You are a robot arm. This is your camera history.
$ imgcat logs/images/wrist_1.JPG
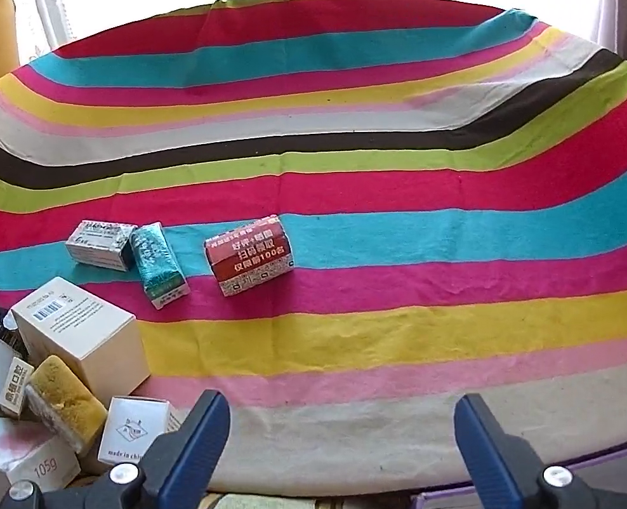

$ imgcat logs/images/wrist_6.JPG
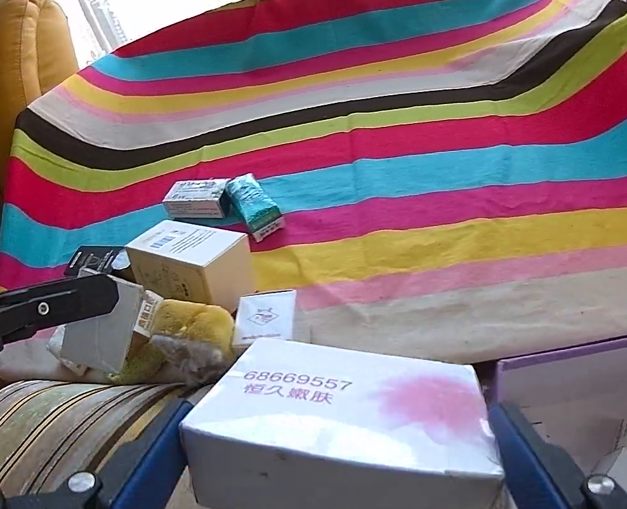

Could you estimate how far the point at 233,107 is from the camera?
22.5 inches
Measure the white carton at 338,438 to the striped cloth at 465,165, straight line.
12.9 inches
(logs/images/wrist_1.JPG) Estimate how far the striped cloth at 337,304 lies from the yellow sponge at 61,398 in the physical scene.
7.6 inches
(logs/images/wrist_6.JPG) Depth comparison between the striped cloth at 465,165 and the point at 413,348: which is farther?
The striped cloth at 465,165
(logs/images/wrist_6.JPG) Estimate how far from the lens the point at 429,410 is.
4.1 inches
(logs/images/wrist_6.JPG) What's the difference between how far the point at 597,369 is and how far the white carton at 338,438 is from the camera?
5.2 inches
